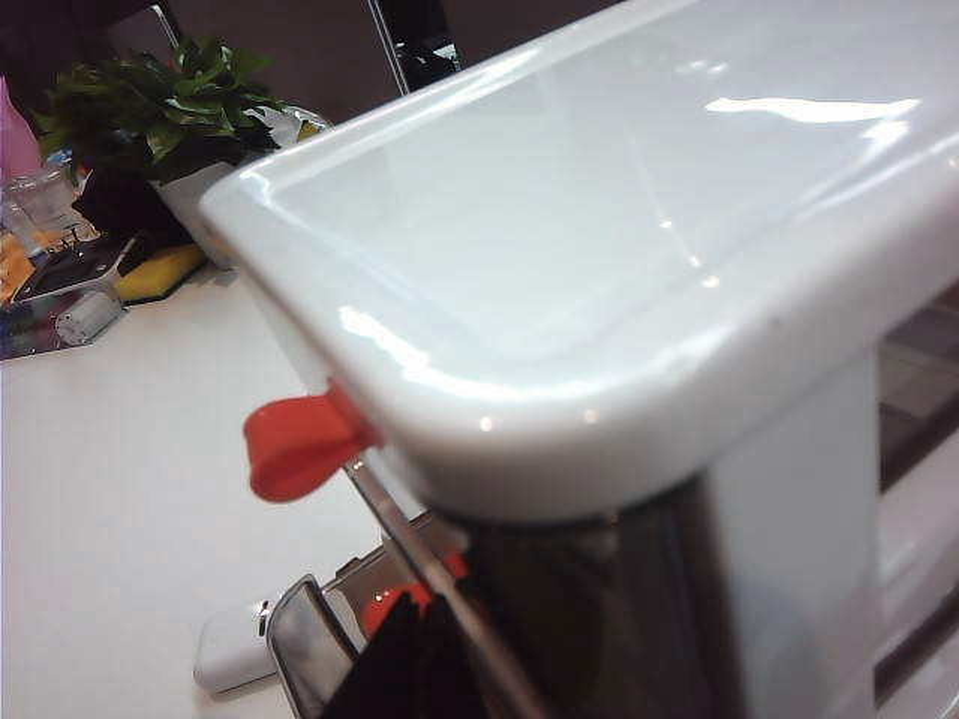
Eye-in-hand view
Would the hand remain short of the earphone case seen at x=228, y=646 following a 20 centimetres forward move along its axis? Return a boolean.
False
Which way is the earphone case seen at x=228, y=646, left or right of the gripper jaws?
Left.
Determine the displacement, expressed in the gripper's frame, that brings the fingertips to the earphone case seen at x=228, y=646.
Left 12.4 centimetres, then down 22.1 centimetres, then forward 15.2 centimetres.
